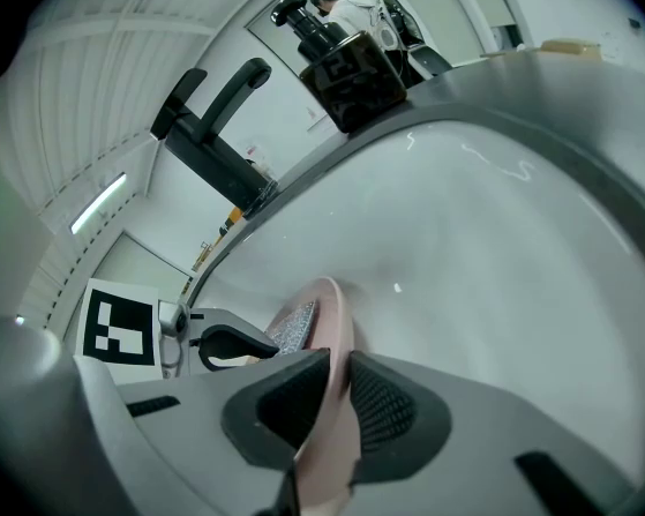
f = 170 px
Question: What's the z-distance of pixel (223, 137) from the camera?
Answer: ~7.6 feet.

Question: Check whether the distance from the camera to the black tap near (218, 127) is below 1 foot.
Answer: Yes.

Question: Q: distance between the black tap near (218, 127) and pixel (263, 238)?
Answer: ~0.5 feet.

